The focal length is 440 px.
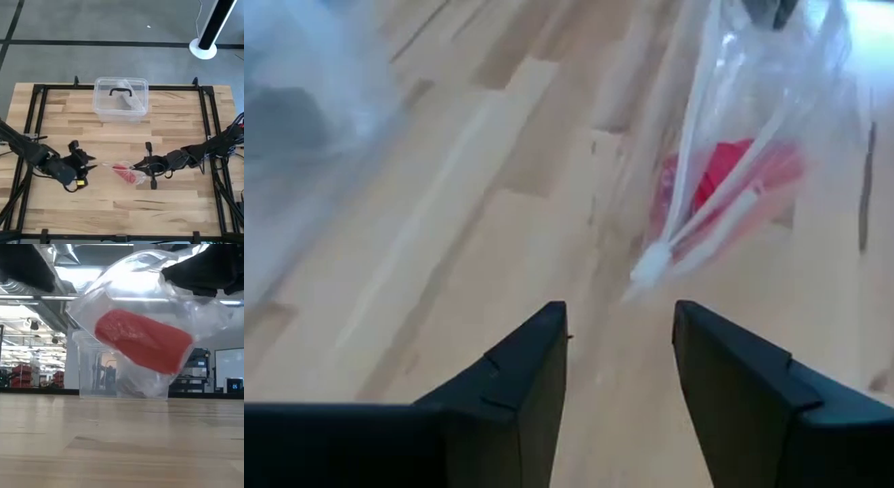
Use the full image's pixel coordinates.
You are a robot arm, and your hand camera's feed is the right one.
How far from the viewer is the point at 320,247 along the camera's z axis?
321mm

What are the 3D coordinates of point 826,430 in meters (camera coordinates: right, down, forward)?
(0.030, 0.022, 0.050)

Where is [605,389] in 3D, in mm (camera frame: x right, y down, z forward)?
(21, 86, 257)

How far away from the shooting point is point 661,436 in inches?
9.48

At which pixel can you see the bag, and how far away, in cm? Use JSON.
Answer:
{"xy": [755, 123], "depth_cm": 37.0}

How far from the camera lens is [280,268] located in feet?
1.025

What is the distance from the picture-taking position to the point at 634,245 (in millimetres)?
309

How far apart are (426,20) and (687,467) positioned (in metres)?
0.492

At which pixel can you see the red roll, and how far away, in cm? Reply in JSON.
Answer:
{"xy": [718, 166], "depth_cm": 34.6}

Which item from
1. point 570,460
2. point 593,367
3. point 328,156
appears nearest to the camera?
point 570,460

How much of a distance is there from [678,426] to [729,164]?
8.06 inches

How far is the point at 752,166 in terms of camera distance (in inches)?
13.54

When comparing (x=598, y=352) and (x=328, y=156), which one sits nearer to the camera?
(x=598, y=352)

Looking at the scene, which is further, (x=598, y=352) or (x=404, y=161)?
(x=404, y=161)

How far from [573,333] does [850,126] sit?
289mm

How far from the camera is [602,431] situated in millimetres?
244

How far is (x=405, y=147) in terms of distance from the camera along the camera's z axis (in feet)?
1.228

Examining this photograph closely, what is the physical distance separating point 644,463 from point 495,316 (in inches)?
4.89

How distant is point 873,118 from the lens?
36.6 cm
